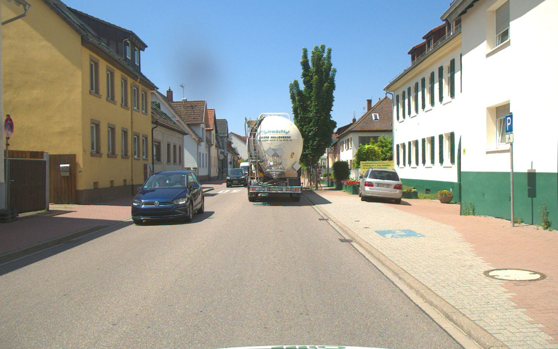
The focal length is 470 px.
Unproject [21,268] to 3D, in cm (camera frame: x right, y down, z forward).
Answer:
(-437, 155, 785)

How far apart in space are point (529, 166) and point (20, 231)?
12913 mm

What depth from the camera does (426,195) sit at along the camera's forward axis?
88.6 ft

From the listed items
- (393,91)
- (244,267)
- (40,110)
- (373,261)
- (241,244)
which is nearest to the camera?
(244,267)

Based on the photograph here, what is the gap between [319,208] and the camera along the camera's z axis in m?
18.9

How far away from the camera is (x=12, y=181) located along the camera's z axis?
14921mm

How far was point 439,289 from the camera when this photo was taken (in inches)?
234

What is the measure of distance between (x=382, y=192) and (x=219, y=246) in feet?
40.1

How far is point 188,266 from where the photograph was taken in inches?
299

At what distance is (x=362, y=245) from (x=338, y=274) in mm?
2928

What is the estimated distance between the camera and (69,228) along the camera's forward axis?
1263 cm

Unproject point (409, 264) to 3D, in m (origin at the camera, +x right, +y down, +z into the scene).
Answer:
(2.05, 1.43, 7.61)

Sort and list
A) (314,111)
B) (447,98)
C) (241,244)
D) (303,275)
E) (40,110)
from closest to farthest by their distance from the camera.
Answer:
(303,275), (241,244), (40,110), (447,98), (314,111)

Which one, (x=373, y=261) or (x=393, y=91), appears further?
(x=393, y=91)

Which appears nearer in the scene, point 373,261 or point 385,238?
point 373,261

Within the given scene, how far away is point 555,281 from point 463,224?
19.4ft

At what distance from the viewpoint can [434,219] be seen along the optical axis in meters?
13.3

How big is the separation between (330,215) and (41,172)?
10297 mm

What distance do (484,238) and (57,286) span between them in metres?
7.87

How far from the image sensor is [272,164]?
19905mm

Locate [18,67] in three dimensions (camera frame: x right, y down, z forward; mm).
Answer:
(-11363, -4267, 20093)

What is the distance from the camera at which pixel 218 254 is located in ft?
28.5

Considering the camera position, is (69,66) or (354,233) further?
(69,66)
